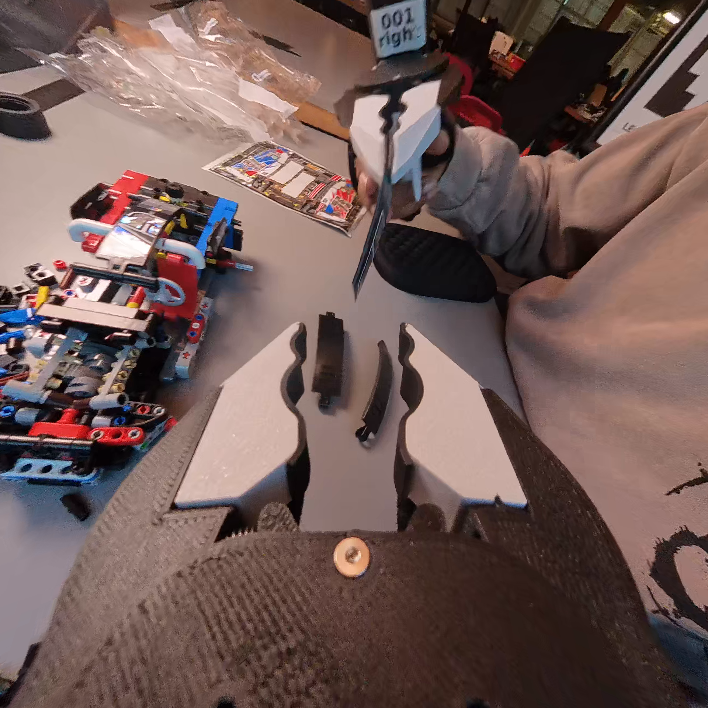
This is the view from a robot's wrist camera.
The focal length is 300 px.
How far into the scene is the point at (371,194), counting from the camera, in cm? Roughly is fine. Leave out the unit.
22
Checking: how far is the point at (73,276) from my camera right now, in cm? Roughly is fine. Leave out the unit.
23
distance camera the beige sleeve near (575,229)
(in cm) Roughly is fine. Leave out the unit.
35
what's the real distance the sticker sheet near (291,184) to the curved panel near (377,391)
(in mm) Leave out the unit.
340
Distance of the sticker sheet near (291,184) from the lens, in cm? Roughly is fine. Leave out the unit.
42
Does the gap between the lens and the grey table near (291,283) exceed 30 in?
No
